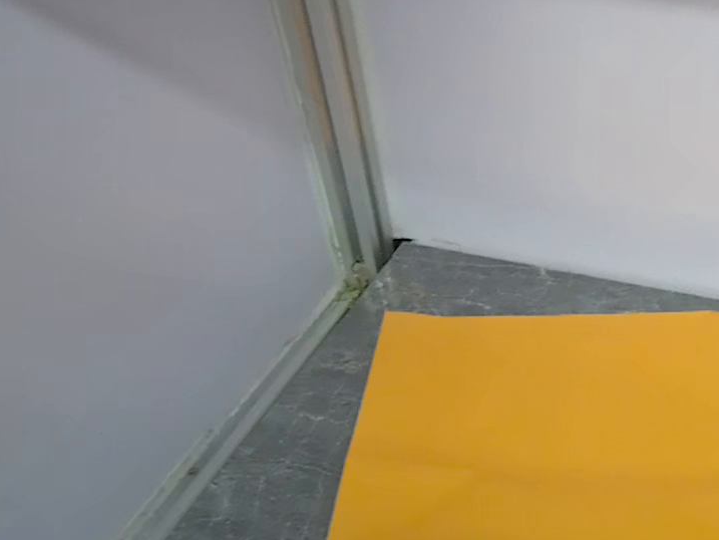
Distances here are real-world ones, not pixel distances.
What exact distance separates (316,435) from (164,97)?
17.6cm

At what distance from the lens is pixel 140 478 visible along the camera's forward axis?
39.0 cm

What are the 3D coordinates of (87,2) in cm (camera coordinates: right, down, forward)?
(-10.6, -10.5, 37.9)

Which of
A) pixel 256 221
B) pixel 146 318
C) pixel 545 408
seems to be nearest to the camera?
pixel 545 408

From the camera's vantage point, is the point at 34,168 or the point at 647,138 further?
the point at 647,138

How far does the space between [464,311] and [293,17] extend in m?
0.194

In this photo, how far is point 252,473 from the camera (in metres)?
0.390

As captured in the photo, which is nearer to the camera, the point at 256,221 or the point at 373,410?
the point at 373,410

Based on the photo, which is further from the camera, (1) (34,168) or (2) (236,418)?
(2) (236,418)

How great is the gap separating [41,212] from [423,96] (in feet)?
0.784

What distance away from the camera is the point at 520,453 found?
35.5 centimetres

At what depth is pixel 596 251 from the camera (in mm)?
481

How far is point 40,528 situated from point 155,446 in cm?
6.4

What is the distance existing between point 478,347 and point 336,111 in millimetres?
182

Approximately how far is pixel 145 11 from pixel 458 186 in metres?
0.209

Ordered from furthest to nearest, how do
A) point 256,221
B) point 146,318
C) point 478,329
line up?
point 256,221 → point 478,329 → point 146,318

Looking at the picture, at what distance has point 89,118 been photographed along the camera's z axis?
1.250 feet

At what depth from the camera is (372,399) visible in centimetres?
41.3

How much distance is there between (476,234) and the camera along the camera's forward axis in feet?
1.752

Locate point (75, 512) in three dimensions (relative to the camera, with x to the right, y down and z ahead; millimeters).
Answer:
(-120, 105, 360)

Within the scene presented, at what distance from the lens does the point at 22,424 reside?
34.8cm

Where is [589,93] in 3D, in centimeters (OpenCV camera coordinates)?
(14.6, -10.8, 43.6)

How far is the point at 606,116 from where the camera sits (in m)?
0.436
